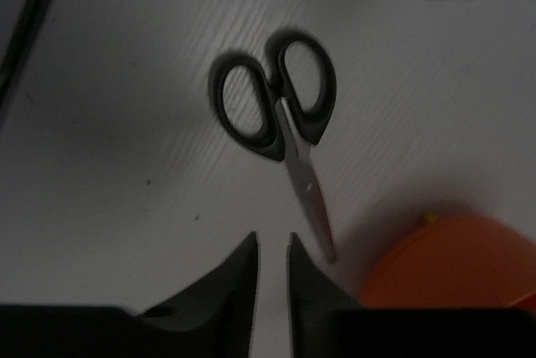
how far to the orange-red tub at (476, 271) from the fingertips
13.9 centimeters.
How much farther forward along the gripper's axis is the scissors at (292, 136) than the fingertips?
8.1 centimeters.
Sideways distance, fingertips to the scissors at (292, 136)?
0.8 centimeters to the right.
